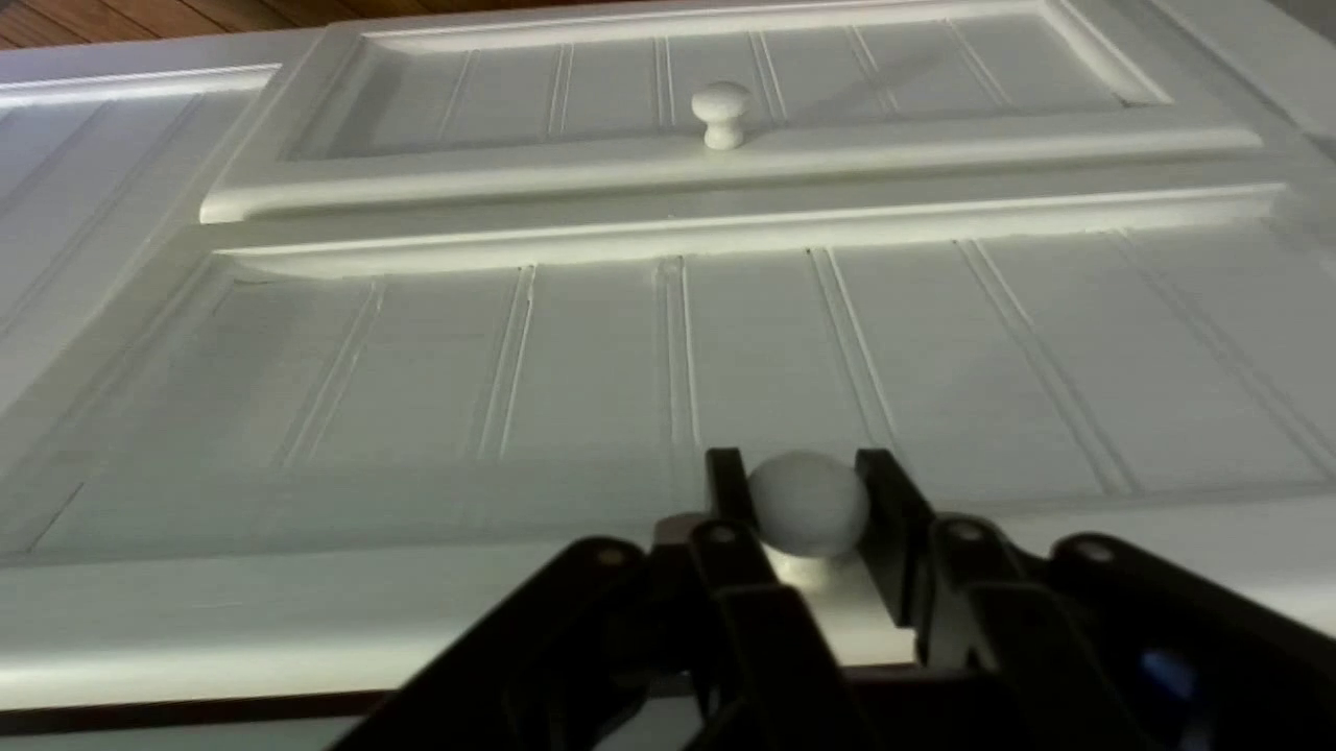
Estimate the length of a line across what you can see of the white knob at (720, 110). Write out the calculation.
Actual size ≈ 2.7 cm
Endpoints: (720, 82), (720, 150)
Size in the image = 150 - 82 = 68 px
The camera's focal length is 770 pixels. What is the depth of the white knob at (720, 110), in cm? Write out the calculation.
Distance = focal length · actual size / size in the image = 770 · 2.7 / 68 = 30.6 cm
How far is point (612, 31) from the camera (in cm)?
44.1
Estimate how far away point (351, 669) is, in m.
0.17
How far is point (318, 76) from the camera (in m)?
0.42
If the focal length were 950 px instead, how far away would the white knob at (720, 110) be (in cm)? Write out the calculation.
Distance = focal length · actual size / size in the image = 950 · 2.7 / 68 = 37.7 cm
